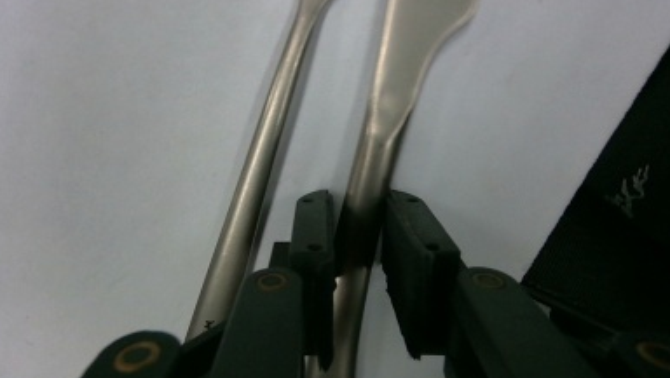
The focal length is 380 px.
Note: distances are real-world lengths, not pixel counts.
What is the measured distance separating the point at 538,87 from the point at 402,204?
0.050 metres

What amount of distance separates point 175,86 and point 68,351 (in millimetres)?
90

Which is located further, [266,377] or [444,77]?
[444,77]

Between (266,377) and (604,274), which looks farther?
(604,274)

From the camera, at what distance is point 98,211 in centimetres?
10.6

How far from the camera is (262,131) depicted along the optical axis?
0.333ft

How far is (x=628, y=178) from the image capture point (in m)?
0.202

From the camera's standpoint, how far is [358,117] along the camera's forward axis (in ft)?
0.333

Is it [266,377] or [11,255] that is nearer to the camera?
[266,377]

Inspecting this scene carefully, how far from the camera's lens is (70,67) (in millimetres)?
97

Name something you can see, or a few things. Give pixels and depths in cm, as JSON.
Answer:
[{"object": "knife", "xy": [393, 98], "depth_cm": 10.1}]

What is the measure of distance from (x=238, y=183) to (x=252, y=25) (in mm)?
42

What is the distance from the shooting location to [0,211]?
0.345ft

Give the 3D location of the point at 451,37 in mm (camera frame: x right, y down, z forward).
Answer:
(29, -39, 98)

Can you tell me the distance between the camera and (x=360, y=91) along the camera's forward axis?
0.328 feet

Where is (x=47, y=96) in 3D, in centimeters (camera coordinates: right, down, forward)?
(-7.6, -2.5, 9.9)

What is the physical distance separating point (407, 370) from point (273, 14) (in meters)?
0.111

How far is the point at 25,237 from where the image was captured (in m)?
0.107
